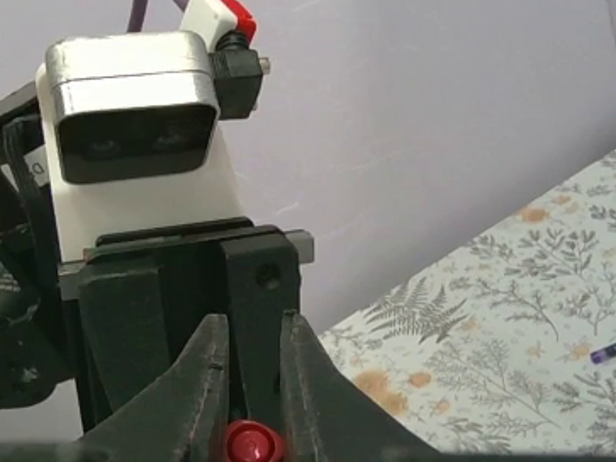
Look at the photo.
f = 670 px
Estimate depth: point (552, 196). (in centimeters) Just the number. Answer: 79
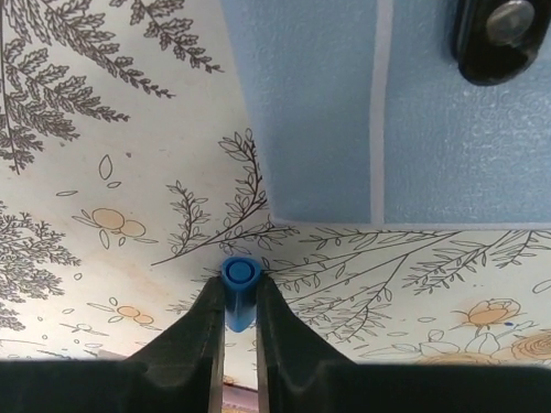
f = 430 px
Estimate depth: point (202, 258). (in centimeters) Just the number. Answer: 14
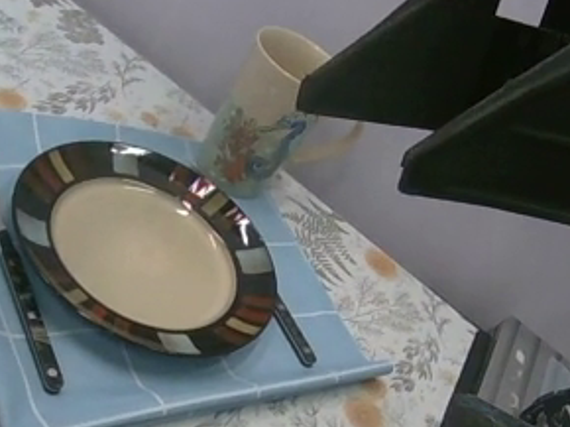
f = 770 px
Estimate depth: point (502, 195). (in centimeters) Just the number. Answer: 24
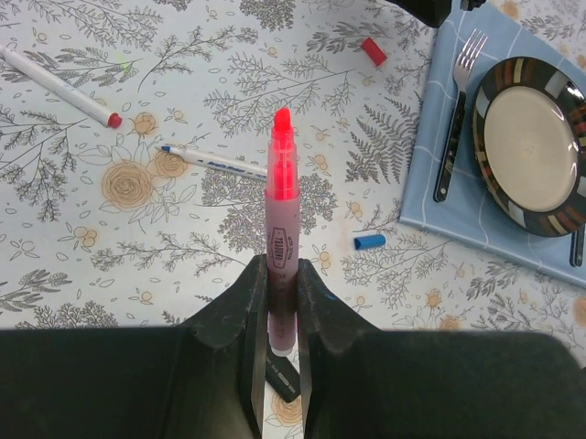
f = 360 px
Estimate depth: point (82, 393). (in centimeters) Just the number. Answer: 3
